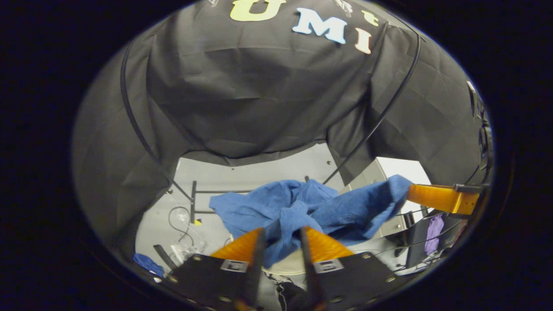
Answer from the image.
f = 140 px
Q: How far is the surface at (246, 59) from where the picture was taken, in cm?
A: Somewhere near 55 centimeters.
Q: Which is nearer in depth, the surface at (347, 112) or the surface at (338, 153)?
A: the surface at (347, 112)
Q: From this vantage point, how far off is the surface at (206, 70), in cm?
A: Its depth is about 54 centimeters.
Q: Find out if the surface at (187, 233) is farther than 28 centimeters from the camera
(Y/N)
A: Y.
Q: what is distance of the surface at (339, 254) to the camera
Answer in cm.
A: Looks like 7 centimeters.
